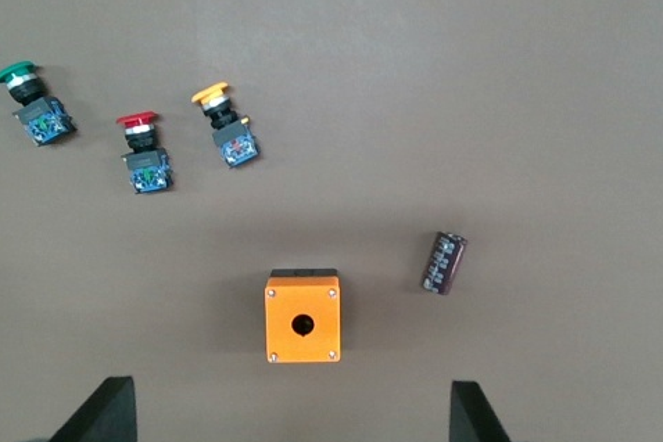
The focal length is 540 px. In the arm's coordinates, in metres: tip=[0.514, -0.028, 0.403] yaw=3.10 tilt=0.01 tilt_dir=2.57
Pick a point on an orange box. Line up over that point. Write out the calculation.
Orange box: at (303, 316)
Spot straight below the gripper: (315, 208)
Offset right in the image: about -0.013 m
Offset up in the image: about -0.101 m
Image right, in the arm's axes = (cos(yaw), sin(yaw)) = (cos(3.10), sin(3.10)) = (-0.999, 0.042)
Image up, in the arm's axes = (-sin(yaw), cos(yaw)) = (-0.042, -0.999)
Move = offset right * image right + offset up * image up = -0.013 * (-0.999, 0.042) + (-0.101) * (-0.042, -0.999) = (0.017, 0.100) m
Target = tip + move = (0.514, -0.028) + (0.017, 0.100) = (0.531, 0.072) m
Length of the move = sqrt(0.017^2 + 0.100^2) = 0.101 m
Already lined up (within 0.02 m)? 0.101 >= 0.02, so no
